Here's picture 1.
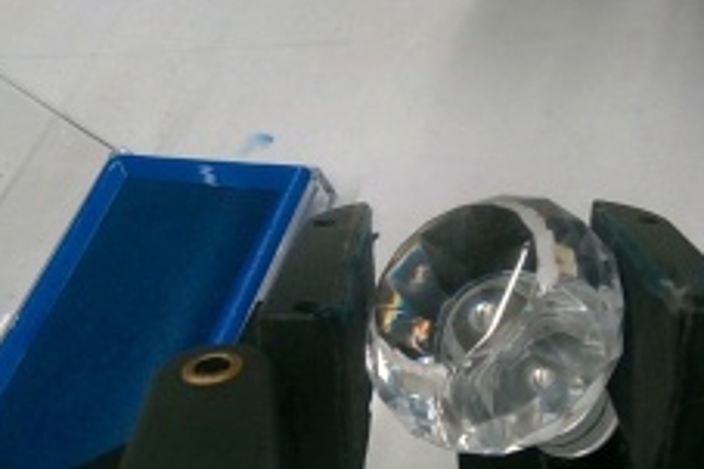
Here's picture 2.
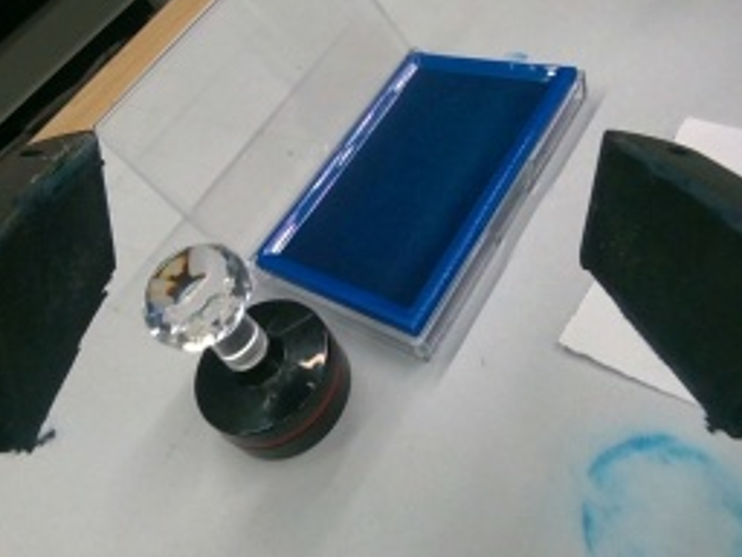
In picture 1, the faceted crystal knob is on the right.
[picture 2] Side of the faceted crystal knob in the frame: left.
